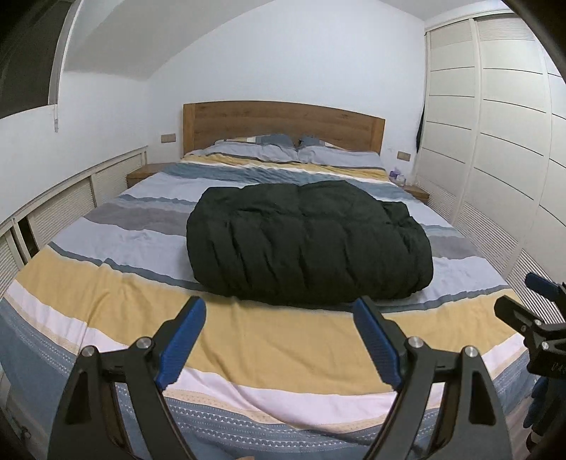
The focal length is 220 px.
how about the spot at pixel column 164, row 408, is it farther than 2 cm from the camera
Reply YES or NO. YES
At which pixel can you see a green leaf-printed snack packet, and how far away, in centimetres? not in view
Range to the spot at pixel column 203, row 383? 26.1 cm
